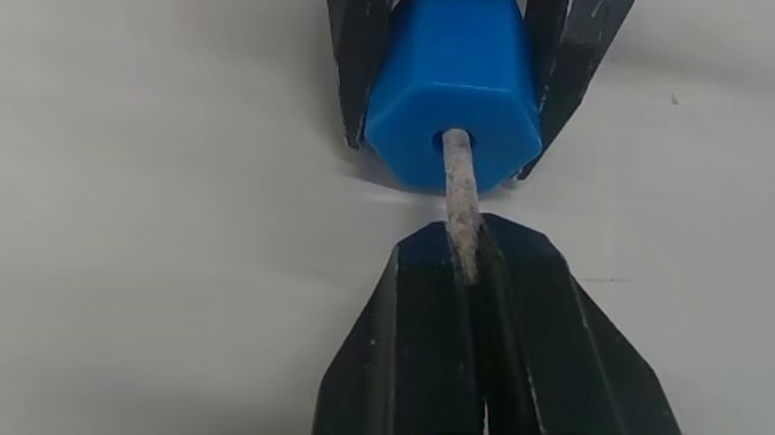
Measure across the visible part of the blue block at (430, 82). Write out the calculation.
Physical span ≈ 2.7 cm
Opposite edges: (374, 81), (531, 85)
Span in the image = √((531 - 374)² + (85 - 81)²) = 157 px
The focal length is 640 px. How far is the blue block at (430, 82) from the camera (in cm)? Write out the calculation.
Distance from the camera = focal length · physical span / span in the image = 640 · 2.7 / 157 = 11.0 cm
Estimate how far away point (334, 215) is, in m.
0.118
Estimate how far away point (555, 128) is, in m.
0.110
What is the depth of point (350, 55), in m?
0.109
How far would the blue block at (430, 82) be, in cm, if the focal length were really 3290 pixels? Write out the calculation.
Distance from the camera = focal length · physical span / span in the image = 3290 · 2.7 / 157 = 56.6 cm
